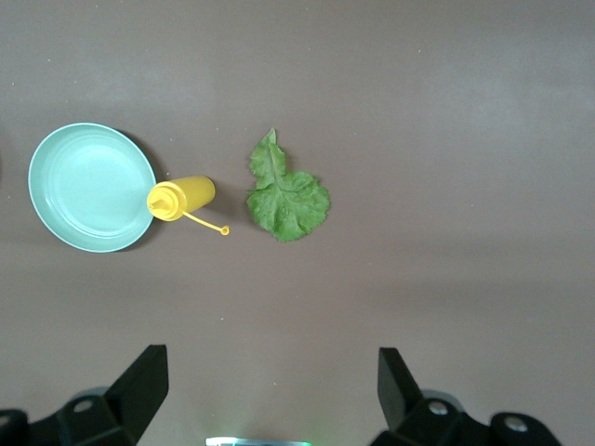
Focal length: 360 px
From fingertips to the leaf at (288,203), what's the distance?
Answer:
405 millimeters
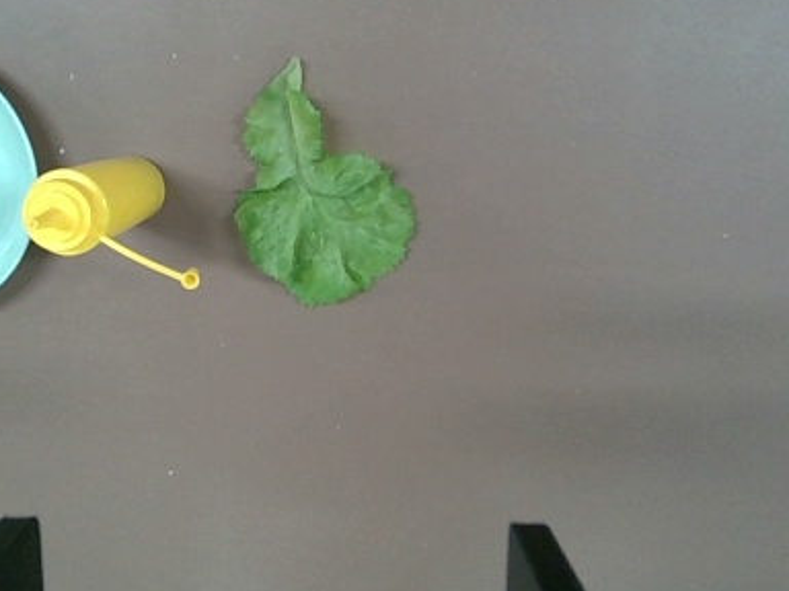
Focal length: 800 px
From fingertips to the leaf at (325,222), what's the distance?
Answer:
408 millimeters
